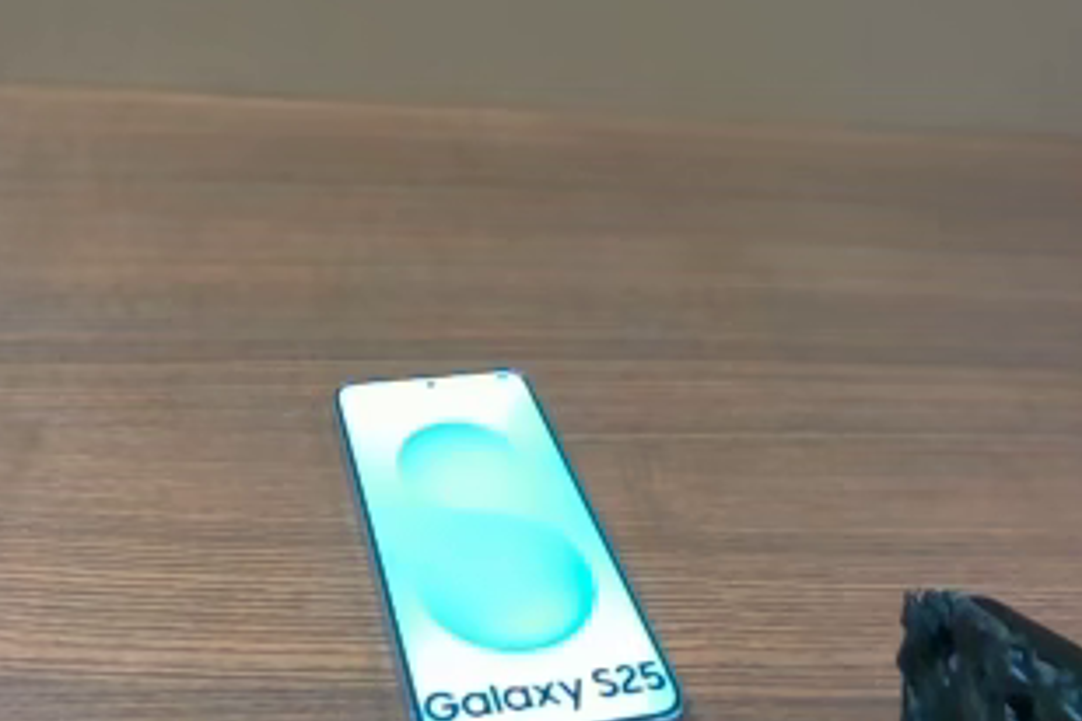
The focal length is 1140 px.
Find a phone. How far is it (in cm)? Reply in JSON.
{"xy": [530, 663], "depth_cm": 29.2}
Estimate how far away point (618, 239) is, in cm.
50.4
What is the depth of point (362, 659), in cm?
29.8
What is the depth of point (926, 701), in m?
0.098
